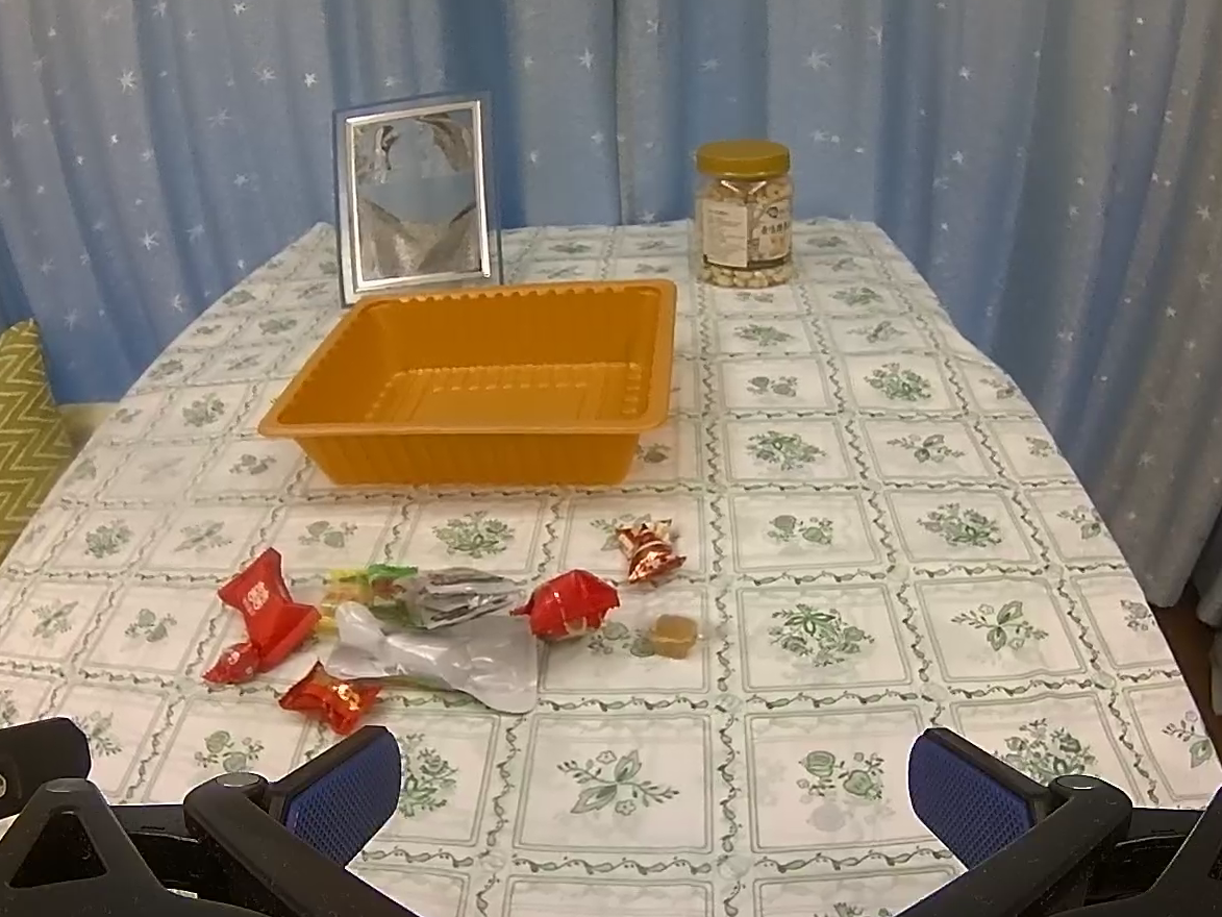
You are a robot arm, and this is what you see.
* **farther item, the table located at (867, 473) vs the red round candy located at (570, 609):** table
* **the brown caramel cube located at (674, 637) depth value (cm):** 39.5
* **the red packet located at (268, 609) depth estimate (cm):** 39.9
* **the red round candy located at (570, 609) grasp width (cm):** 3.1
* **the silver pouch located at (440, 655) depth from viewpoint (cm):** 37.4
